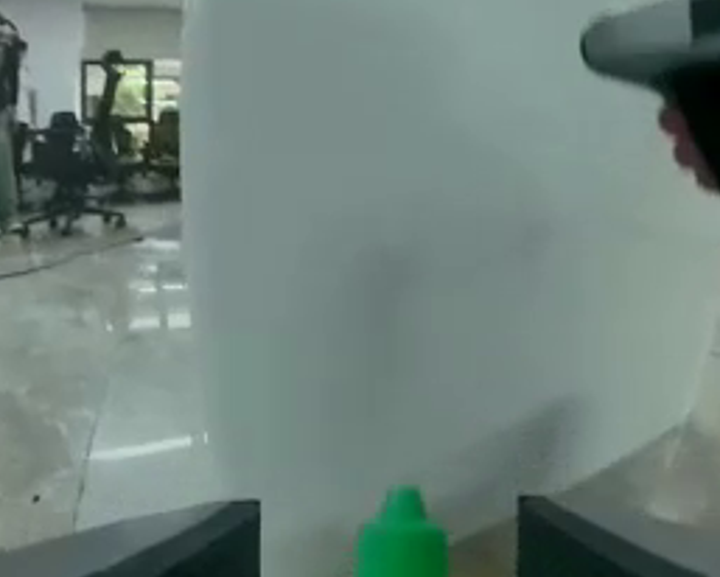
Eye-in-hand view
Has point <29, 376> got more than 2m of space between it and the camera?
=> No.
